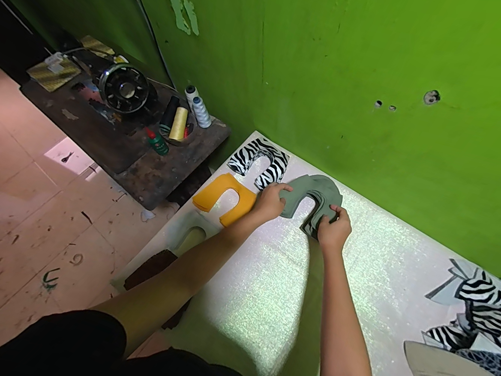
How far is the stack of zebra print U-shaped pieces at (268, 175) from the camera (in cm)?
64.5
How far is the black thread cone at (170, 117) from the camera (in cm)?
69.0
